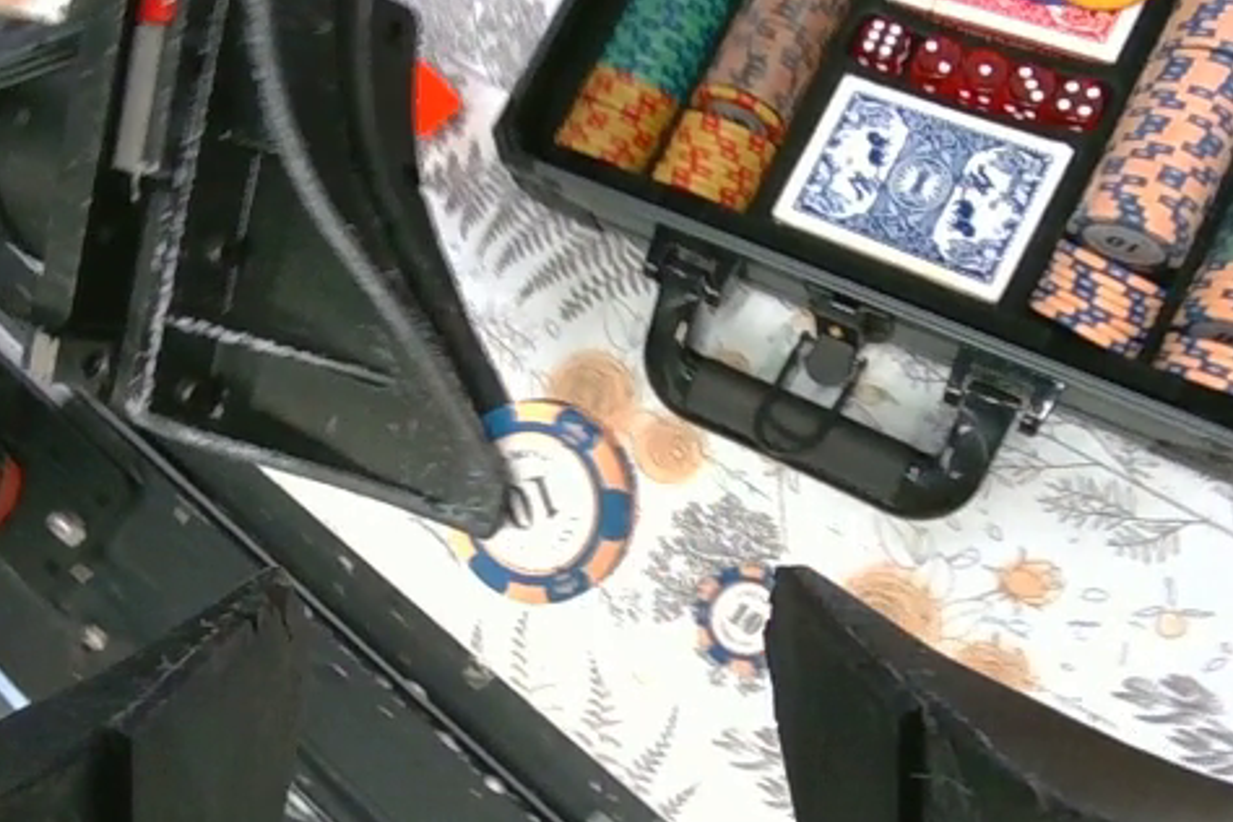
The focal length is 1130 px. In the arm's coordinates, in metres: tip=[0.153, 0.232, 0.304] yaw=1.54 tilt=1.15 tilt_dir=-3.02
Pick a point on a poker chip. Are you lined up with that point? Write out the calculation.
Poker chip: at (734, 591)
Spot straight below the gripper: (810, 683)
Error right in the picture ~ -0.026 m
Error up in the picture ~ 0.035 m
Picture right, in the arm's axes = (cos(yaw), sin(yaw)) = (cos(1.54), sin(1.54)) = (0.031, 1.000)
Picture up, in the arm's axes = (-sin(yaw), cos(yaw)) = (-1.000, 0.031)
Move = error right * picture right + error up * picture up = -0.026 * (0.031, 1.000) + 0.035 * (-1.000, 0.031) = (-0.036, -0.025) m
Target = tip + move = (0.153, 0.232) + (-0.036, -0.025) = (0.117, 0.207) m
Distance to move = sqrt((-0.036)**2 + (-0.025)**2) = 0.044 m
Lined up (within 0.02 m)? 0.044 >= 0.02, so no
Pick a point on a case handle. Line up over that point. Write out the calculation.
Case handle: at (909, 482)
Spot straight below the gripper: (810, 683)
Error right in the picture ~ 0.042 m
Error up in the picture ~ 0.069 m
Picture right, in the arm's axes = (cos(yaw), sin(yaw)) = (cos(1.54), sin(1.54)) = (0.031, 1.000)
Picture up, in the arm's axes = (-sin(yaw), cos(yaw)) = (-1.000, 0.031)
Move = error right * picture right + error up * picture up = 0.042 * (0.031, 1.000) + 0.069 * (-1.000, 0.031) = (-0.068, 0.044) m
Target = tip + move = (0.153, 0.232) + (-0.068, 0.044) = (0.085, 0.276) m
Distance to move = sqrt((-0.068)**2 + 0.044**2) = 0.081 m
Lined up to begin with (within 0.02 m)? 0.081 >= 0.02, so no
